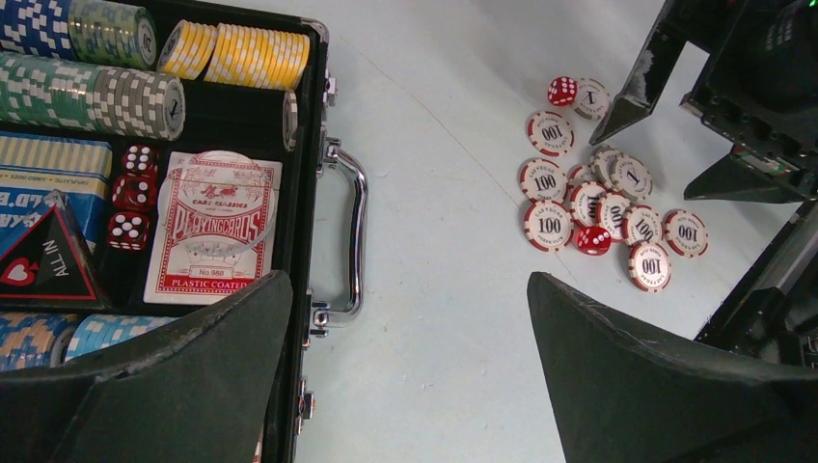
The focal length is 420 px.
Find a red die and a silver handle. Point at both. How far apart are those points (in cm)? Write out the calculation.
Red die: at (128, 224), depth ≈ 22.7 cm
Silver handle: at (328, 317), depth ≈ 23.7 cm
Offset across the image ≈ 12.1 cm
Depth offset = 23.7 − 22.7 = 1.0 cm
Distance = √(offset across the image² + depth offset²) = √(12.1² + 1.0²) = 12.1 cm
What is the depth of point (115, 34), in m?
0.24
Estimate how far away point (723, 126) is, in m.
0.23
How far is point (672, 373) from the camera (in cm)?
6.7
